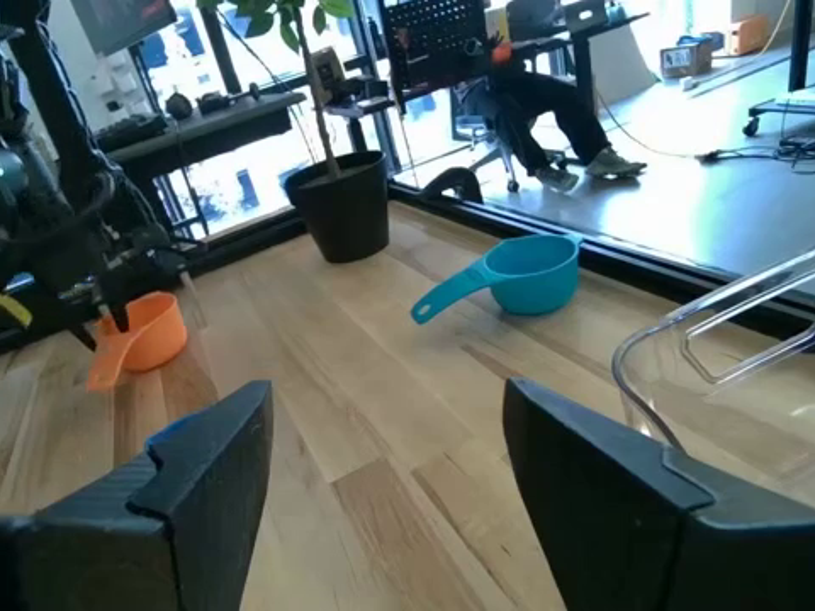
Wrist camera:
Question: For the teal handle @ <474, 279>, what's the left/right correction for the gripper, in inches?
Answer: 3.5 in to the right

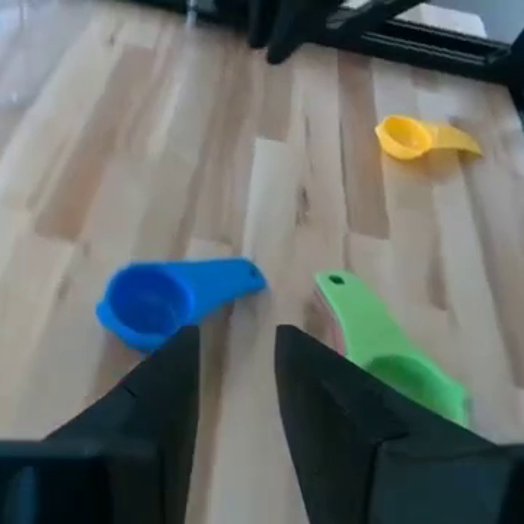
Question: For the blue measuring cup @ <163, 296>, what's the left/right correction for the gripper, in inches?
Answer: 1.5 in to the left

